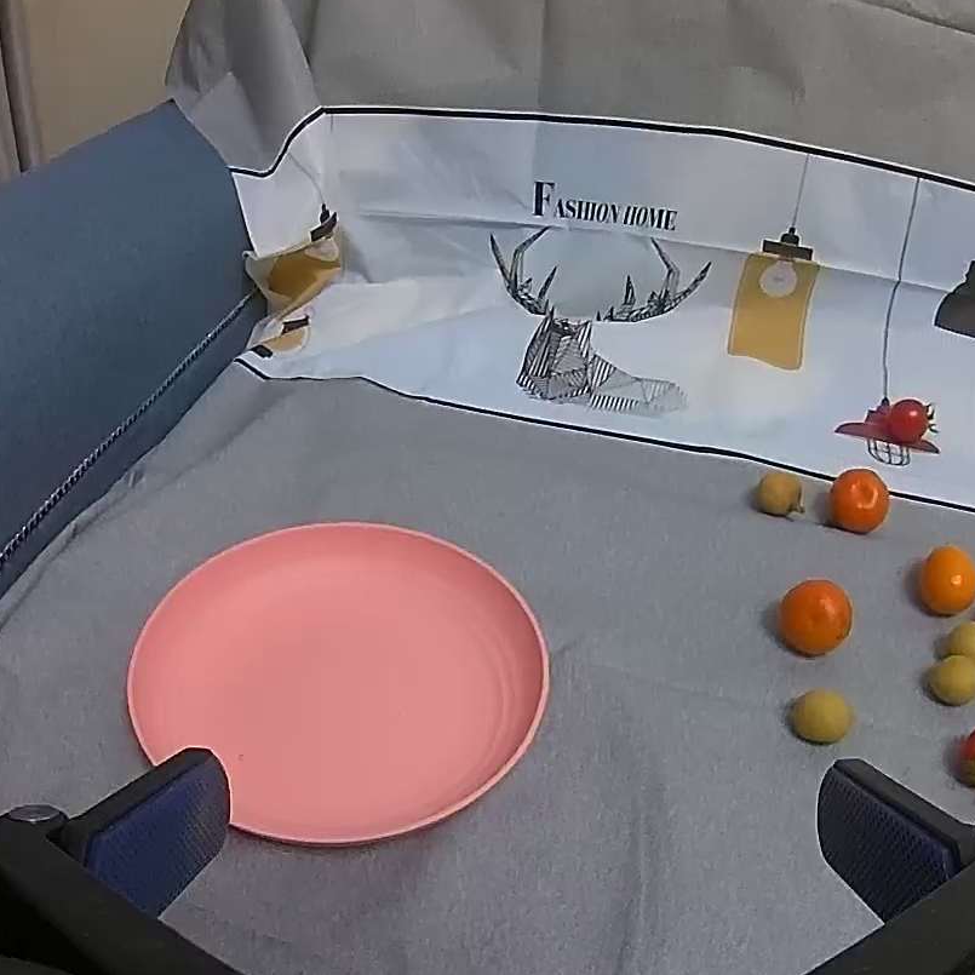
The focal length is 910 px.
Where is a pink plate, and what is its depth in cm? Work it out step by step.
Position in the image: (362, 675)
Edges: (128, 683), (548, 683)
Span in the image = 548 - 128 = 420 px
True span ≈ 20.0 cm
Depth = focal length * true span / span in the image = 910 * 20.0 / 420 = 43.3 cm
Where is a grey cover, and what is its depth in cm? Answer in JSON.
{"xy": [968, 23], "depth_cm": 56.5}
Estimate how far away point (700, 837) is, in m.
0.38
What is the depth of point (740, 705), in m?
0.45
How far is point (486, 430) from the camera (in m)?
0.61
